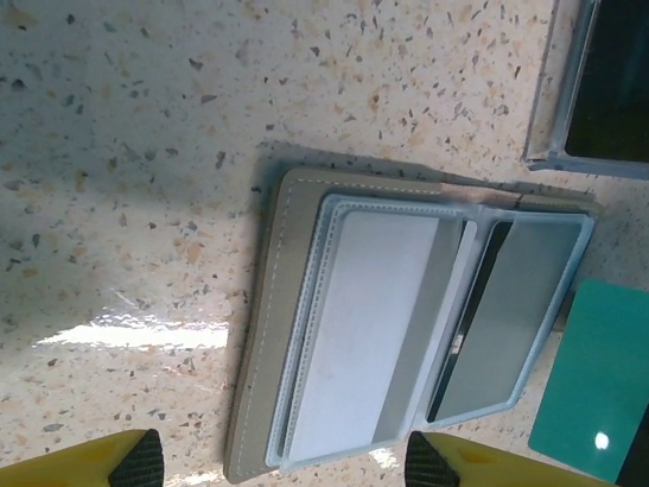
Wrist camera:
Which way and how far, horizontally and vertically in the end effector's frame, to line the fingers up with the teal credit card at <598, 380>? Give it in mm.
Right by 130 mm, down by 48 mm
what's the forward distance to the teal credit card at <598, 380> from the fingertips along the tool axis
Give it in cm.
About 9 cm
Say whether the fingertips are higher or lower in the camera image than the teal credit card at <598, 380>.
Lower
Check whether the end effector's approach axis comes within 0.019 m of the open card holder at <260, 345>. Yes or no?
Yes
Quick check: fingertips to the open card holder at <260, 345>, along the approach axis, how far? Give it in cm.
About 4 cm
